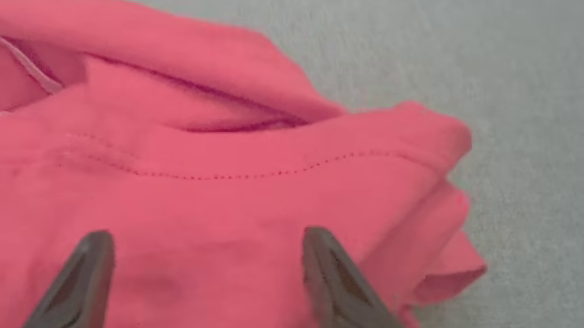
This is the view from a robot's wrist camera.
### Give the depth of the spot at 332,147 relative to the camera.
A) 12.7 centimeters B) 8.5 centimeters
A) 12.7 centimeters

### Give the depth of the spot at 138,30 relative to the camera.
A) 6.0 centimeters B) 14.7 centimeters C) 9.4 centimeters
B) 14.7 centimeters

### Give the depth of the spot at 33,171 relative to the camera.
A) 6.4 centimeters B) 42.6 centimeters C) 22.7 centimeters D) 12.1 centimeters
D) 12.1 centimeters

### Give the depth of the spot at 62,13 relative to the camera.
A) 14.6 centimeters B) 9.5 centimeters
A) 14.6 centimeters

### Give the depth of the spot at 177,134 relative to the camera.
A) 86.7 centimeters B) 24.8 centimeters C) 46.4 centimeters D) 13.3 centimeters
D) 13.3 centimeters

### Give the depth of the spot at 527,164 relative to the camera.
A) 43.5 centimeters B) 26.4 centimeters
B) 26.4 centimeters

